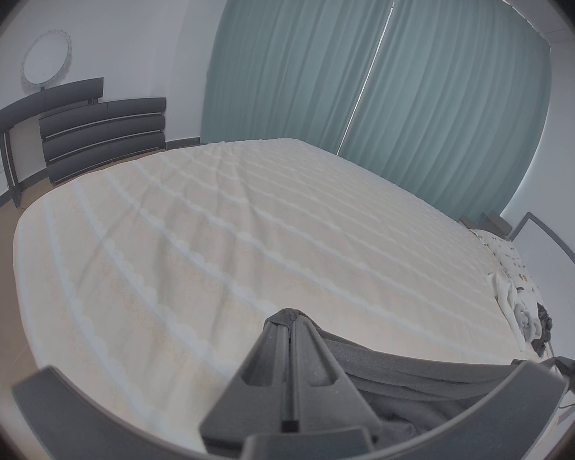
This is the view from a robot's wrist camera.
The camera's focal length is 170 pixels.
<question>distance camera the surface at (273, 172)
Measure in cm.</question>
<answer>51.9 cm</answer>
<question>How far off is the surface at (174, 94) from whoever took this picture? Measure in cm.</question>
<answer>130.3 cm</answer>
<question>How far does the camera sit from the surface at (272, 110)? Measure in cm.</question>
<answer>146.6 cm</answer>
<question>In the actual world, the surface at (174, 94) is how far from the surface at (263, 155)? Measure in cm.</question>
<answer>168.4 cm</answer>
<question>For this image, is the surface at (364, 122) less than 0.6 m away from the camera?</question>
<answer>no</answer>
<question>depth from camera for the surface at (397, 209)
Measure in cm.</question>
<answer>61.9 cm</answer>
